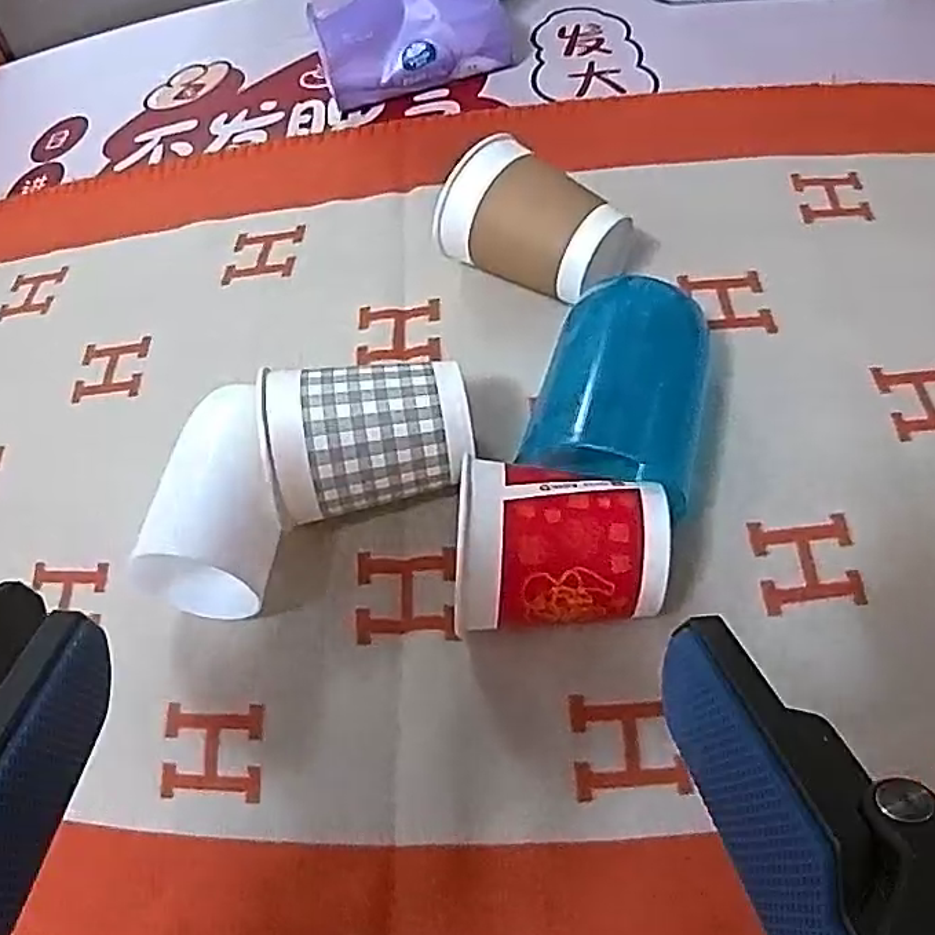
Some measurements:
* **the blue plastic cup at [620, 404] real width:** 0.070 m
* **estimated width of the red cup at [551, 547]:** 0.057 m
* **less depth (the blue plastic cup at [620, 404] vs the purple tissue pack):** the blue plastic cup
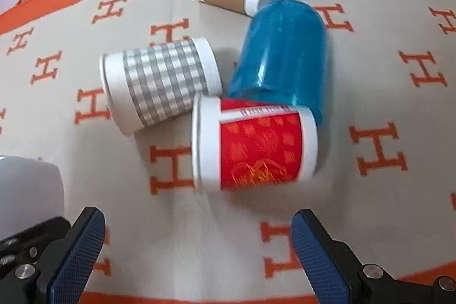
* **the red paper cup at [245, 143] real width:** 0.055 m
